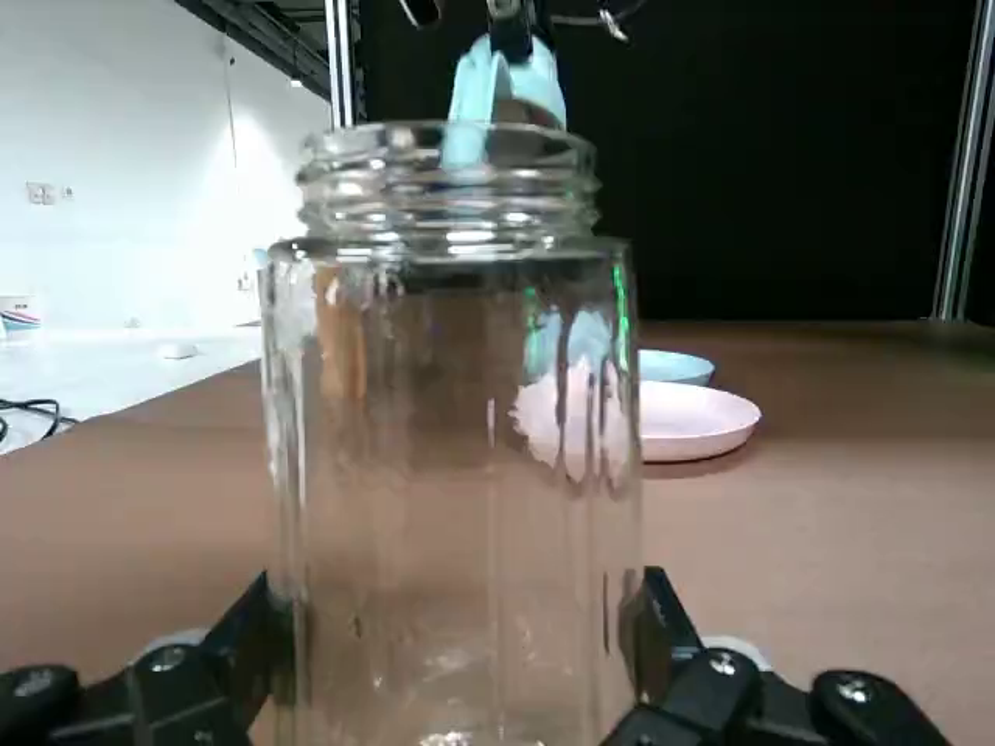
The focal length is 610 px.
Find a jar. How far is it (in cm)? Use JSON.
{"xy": [451, 379], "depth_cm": 10.4}
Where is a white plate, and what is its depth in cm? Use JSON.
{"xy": [686, 420], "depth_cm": 49.6}
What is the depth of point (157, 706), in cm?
8.4
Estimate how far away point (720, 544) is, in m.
0.301
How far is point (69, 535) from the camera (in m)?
0.326
